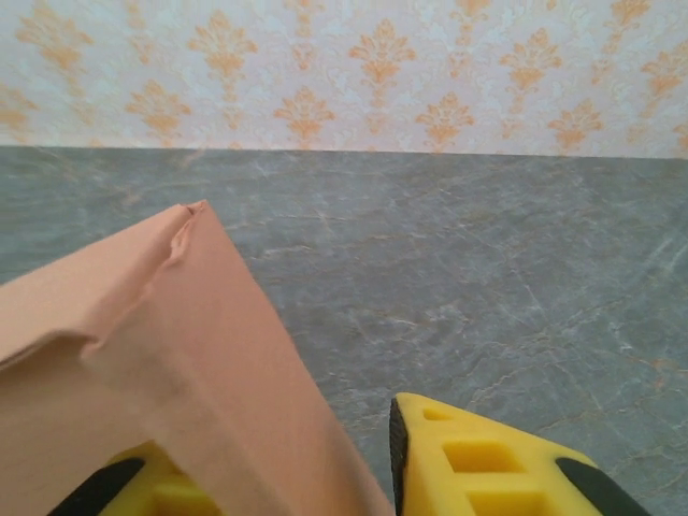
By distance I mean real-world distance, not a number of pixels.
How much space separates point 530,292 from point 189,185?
0.306m

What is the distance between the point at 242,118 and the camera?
1.373 feet

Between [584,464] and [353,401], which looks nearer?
[584,464]

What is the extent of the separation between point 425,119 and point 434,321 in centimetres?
23.3

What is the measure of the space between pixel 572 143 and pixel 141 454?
508 millimetres

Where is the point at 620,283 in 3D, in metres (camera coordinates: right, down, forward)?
(0.217, 0.023, 0.331)

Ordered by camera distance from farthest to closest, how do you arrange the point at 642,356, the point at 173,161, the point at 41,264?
the point at 173,161 > the point at 41,264 > the point at 642,356

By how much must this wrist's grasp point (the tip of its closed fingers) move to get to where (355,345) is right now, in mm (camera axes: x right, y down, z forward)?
(4, 24, 181)

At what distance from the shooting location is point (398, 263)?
33.0cm

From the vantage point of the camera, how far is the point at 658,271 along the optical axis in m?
0.345

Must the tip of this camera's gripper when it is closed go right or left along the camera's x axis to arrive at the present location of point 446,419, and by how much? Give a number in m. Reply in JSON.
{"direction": "right", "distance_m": 0.018}

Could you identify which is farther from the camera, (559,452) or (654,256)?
(654,256)

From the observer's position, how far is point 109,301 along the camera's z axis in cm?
5.0

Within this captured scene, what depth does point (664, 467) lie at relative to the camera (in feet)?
0.760

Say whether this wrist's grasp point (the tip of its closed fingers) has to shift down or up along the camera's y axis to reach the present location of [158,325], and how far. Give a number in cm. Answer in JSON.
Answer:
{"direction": "up", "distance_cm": 2.7}

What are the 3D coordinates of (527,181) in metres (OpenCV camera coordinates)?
(0.182, -0.075, 0.427)

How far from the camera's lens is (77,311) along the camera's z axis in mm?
49

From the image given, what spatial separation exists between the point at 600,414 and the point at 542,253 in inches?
5.52

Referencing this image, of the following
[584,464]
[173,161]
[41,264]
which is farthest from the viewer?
[173,161]

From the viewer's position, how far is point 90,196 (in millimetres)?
364

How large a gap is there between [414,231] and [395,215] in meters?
0.025

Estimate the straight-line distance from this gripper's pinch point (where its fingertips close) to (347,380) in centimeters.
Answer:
16.8

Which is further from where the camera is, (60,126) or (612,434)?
(60,126)

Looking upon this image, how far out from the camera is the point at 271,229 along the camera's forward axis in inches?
13.72

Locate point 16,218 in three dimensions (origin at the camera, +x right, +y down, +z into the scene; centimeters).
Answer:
(-26.9, -2.9, 33.8)

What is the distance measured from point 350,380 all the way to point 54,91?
383mm

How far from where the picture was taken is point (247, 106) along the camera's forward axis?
41.1 centimetres
